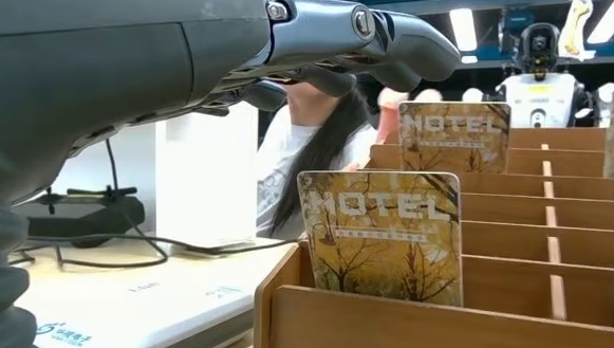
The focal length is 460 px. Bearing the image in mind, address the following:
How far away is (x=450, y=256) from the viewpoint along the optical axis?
0.144 m

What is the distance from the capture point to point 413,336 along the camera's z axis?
0.467ft

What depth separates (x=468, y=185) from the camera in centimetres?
22.5

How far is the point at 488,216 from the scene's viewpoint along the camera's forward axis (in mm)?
203

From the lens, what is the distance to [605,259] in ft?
0.539
